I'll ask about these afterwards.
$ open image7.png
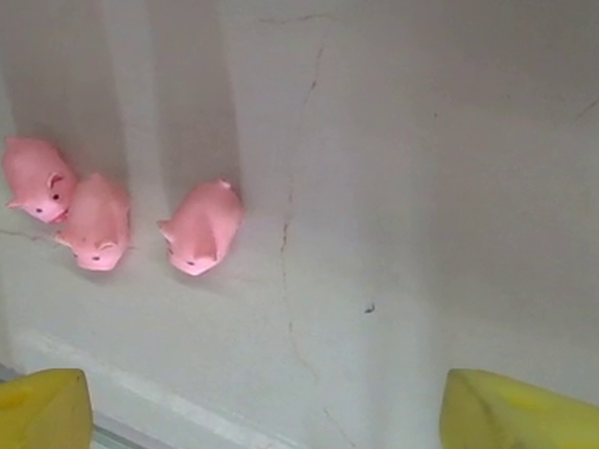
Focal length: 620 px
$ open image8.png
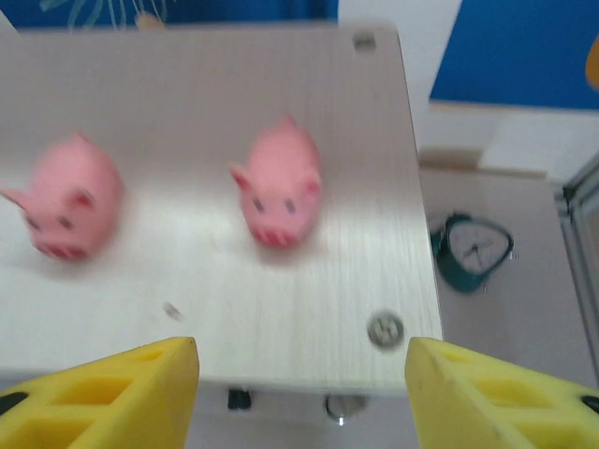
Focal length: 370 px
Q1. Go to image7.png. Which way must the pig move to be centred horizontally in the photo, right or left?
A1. right

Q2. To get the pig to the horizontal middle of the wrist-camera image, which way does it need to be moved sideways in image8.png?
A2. right

